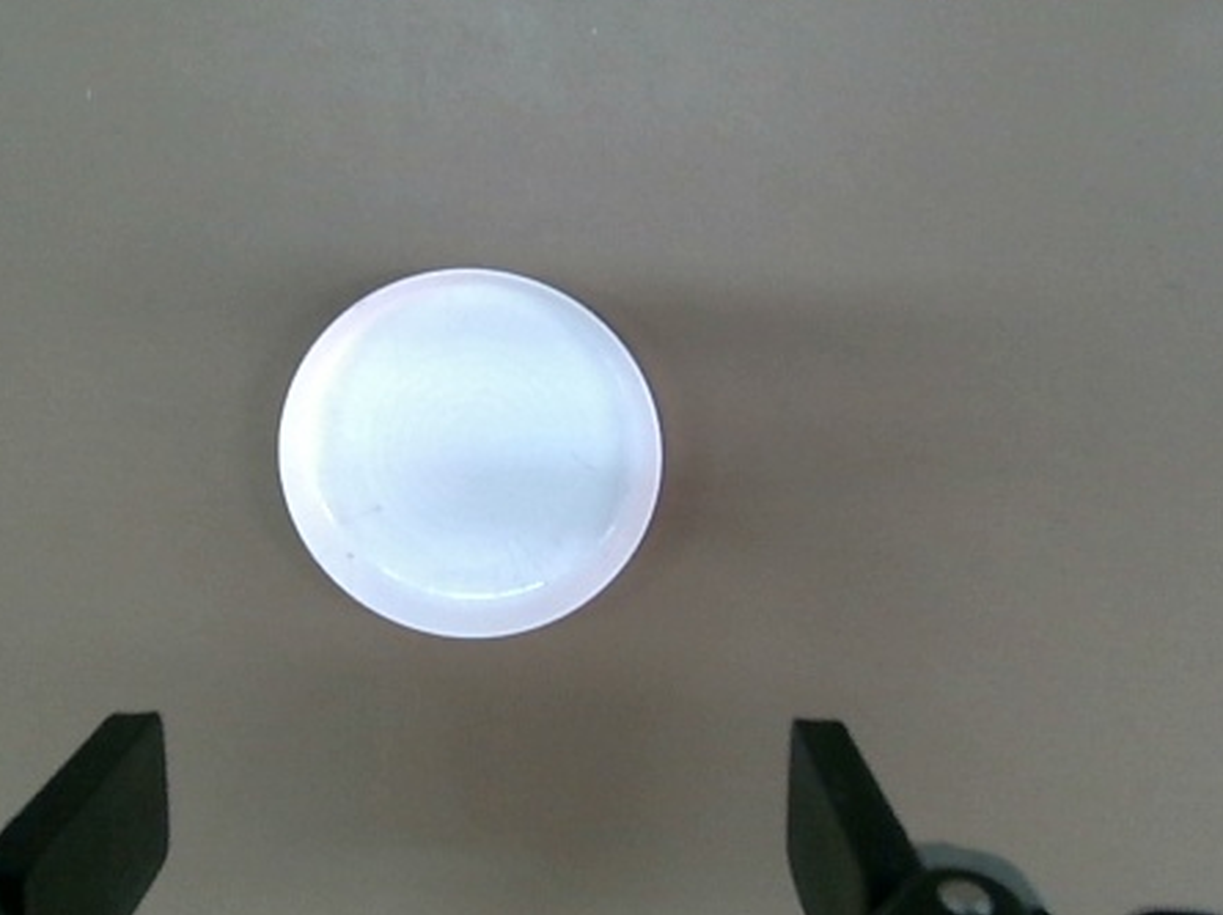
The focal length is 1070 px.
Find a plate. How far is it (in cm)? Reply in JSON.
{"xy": [471, 438], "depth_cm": 52.8}
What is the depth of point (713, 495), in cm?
53.4
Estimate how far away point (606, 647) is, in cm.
55.0
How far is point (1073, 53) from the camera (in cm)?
49.3
